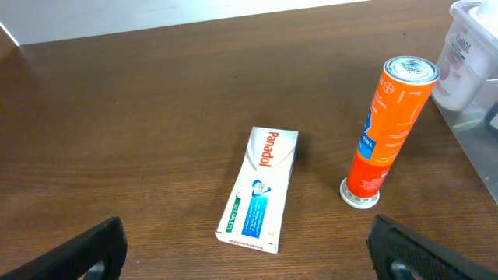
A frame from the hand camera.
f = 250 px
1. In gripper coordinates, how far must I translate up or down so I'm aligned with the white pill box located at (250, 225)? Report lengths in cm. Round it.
8cm down
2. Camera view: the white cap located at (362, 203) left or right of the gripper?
Right
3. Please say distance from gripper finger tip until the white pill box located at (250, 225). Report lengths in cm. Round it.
~11cm
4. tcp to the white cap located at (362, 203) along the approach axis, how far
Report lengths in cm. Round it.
~11cm
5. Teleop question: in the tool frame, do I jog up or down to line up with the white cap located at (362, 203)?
Down
